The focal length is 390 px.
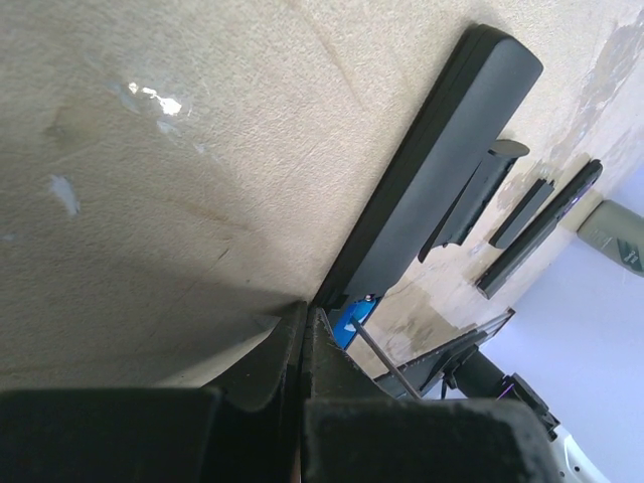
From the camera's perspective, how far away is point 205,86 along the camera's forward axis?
6.8 cm

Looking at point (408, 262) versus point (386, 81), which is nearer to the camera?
point (386, 81)

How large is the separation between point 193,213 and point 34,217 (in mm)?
29

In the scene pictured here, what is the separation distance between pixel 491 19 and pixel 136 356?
137 mm

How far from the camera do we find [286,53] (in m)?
0.075

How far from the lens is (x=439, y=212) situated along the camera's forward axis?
0.150 m

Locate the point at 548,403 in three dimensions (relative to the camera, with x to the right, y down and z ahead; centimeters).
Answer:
(43.8, 31.4, 77.1)

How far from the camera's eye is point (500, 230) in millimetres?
279

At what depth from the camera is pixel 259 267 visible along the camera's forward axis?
11.5 centimetres

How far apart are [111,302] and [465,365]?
556 millimetres

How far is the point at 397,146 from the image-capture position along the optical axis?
0.401 feet

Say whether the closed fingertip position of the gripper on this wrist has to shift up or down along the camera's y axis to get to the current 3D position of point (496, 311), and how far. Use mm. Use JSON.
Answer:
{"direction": "down", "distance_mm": 85}

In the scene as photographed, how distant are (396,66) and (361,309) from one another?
9.9 cm

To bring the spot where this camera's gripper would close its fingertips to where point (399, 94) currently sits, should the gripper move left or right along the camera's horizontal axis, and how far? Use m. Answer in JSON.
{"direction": "right", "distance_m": 0.028}

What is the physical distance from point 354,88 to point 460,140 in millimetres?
46

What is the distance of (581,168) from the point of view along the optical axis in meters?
0.339

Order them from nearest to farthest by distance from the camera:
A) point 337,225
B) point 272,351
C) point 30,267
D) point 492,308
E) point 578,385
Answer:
point 30,267 → point 272,351 → point 337,225 → point 492,308 → point 578,385

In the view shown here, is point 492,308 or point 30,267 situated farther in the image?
point 492,308

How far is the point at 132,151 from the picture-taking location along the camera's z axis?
0.067 metres

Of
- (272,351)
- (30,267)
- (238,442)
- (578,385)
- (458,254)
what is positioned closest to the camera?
(238,442)

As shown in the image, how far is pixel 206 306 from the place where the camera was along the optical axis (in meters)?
0.111

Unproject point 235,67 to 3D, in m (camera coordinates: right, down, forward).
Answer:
(-0.017, -0.032, 0.070)

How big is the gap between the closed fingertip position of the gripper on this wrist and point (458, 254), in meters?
0.138

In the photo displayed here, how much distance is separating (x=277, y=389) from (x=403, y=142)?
0.276 ft

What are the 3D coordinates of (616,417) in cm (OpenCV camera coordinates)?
(52.1, 31.2, 70.2)

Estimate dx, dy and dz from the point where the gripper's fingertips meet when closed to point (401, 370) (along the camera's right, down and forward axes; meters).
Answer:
(0.080, 0.098, 0.232)

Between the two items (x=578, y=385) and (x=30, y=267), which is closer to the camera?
(x=30, y=267)
